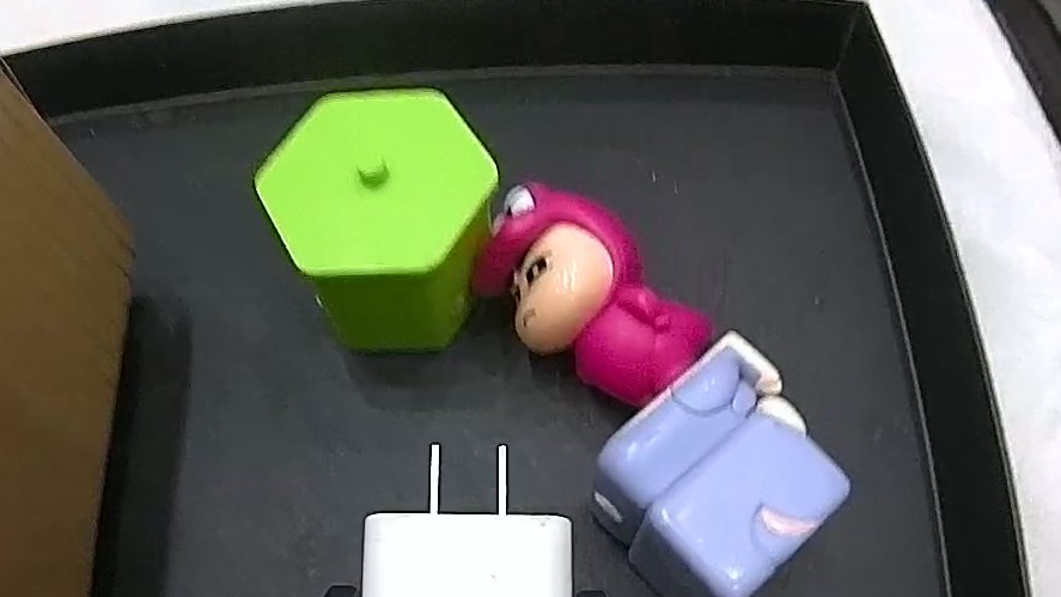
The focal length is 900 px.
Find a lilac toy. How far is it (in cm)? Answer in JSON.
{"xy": [724, 509], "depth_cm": 16.4}
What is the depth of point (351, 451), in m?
0.21
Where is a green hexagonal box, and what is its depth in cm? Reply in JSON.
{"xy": [383, 233], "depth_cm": 18.5}
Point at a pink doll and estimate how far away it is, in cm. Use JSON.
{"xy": [604, 311], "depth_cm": 19.7}
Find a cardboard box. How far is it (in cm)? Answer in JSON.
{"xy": [0, 371], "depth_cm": 15.4}
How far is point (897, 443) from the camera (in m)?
0.20
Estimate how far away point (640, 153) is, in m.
0.24
